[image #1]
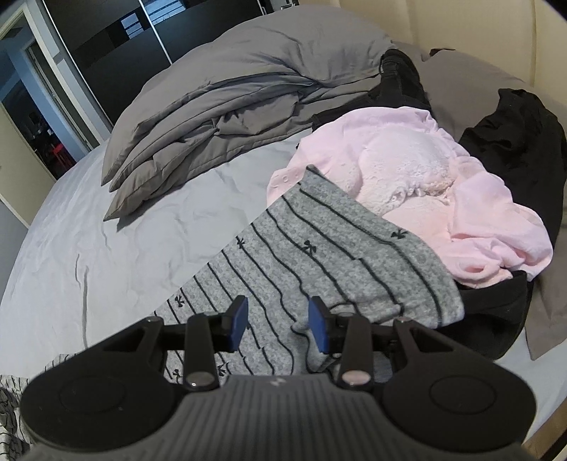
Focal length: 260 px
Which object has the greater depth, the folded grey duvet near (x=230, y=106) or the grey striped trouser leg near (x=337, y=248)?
folded grey duvet

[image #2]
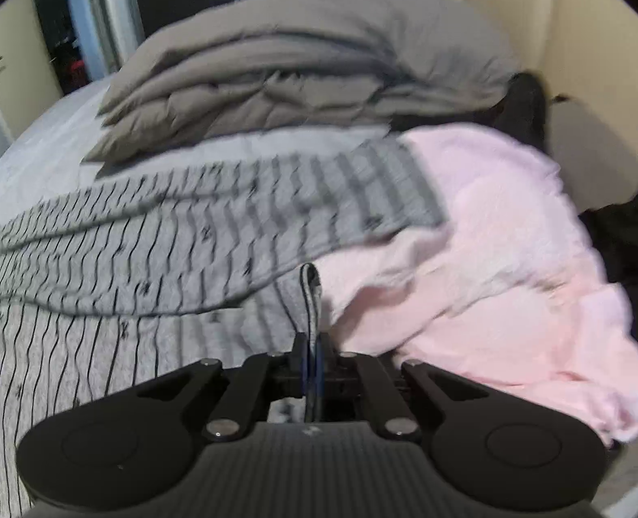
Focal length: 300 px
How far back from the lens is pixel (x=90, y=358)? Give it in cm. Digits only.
22.6

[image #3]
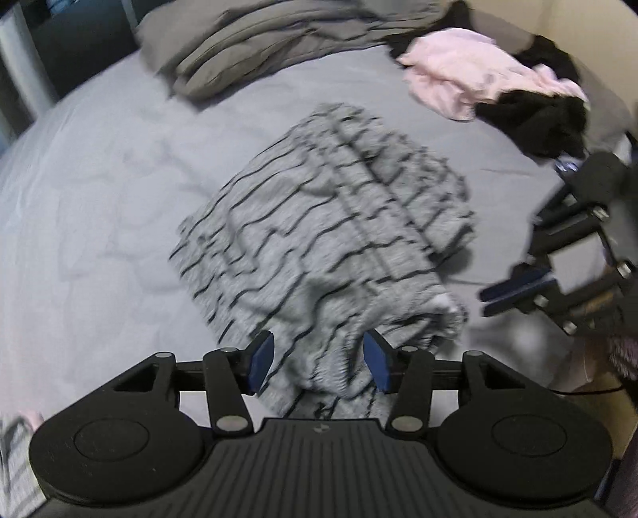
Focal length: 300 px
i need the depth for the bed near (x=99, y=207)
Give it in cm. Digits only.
36.3

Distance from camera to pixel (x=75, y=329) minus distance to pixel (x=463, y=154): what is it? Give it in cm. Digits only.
-10.9

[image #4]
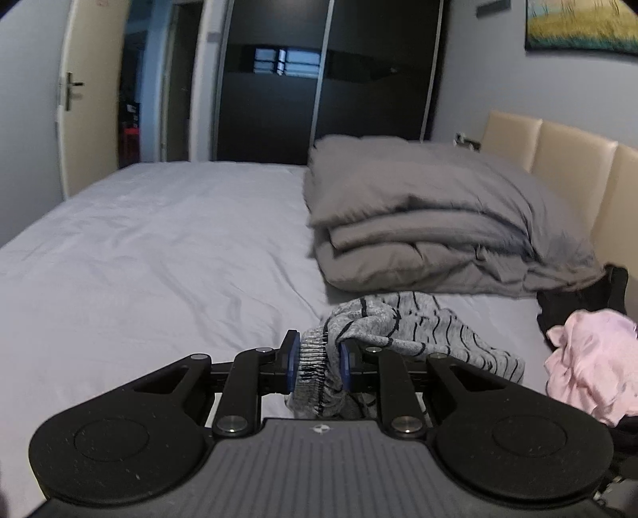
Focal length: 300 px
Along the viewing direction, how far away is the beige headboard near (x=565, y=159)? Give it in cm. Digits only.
89.8

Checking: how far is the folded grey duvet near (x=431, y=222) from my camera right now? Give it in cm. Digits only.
55.7

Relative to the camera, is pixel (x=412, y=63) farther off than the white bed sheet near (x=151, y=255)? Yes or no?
Yes.

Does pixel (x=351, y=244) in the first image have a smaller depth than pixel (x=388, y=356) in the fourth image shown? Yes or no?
No.

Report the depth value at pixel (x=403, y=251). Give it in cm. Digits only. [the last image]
52.4

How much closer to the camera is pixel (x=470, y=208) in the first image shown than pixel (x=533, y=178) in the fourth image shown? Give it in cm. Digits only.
64.6

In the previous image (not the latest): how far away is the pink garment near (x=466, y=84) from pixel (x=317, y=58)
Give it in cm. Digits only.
37.2

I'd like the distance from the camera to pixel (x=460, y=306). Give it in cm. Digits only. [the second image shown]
18.4

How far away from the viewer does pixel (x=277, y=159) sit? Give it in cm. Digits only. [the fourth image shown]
225.4

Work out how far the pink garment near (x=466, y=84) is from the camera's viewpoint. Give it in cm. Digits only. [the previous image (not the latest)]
38.0

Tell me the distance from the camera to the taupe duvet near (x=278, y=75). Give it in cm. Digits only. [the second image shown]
44.5

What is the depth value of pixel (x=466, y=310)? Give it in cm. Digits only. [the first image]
15.6

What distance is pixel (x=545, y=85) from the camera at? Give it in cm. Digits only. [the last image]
100.9

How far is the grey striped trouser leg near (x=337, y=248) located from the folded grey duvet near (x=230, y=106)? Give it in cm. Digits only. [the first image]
48.2

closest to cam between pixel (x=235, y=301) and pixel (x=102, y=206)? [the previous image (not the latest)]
pixel (x=235, y=301)

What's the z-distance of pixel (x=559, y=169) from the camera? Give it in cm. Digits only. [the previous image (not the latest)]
35.4

